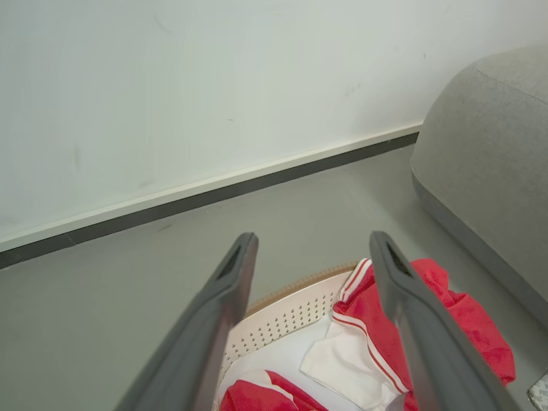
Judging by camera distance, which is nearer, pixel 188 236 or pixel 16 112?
pixel 16 112

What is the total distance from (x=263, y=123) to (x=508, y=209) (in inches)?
18.83

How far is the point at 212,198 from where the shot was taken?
0.693 metres

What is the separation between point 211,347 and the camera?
0.220 feet

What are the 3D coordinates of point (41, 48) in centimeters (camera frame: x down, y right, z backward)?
(-22.1, -32.5, -41.8)

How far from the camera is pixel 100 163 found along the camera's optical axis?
1.814 feet

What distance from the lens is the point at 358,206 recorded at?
0.660 metres

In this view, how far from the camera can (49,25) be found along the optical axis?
40.5cm

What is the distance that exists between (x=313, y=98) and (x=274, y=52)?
133mm

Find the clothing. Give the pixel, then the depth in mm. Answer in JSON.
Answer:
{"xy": [480, 330], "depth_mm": 240}

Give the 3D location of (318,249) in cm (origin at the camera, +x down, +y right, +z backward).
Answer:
(9.3, 9.5, -58.4)

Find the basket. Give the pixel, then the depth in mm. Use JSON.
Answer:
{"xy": [284, 319], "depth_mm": 392}

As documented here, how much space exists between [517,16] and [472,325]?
84.5 cm

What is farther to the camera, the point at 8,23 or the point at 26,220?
the point at 26,220

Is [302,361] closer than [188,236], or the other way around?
[302,361]

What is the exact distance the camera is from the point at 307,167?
0.735 meters

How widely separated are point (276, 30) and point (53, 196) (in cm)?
51.4

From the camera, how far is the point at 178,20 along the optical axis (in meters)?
0.449

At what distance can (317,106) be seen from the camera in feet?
2.071
